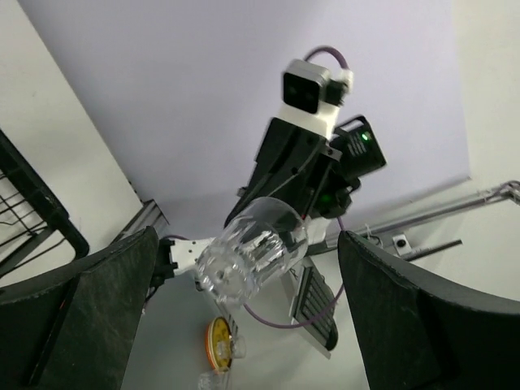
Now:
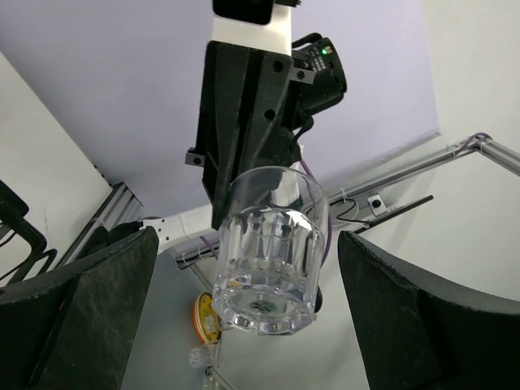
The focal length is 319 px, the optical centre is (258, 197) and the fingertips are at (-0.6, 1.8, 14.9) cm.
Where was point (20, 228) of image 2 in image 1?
[69, 234]
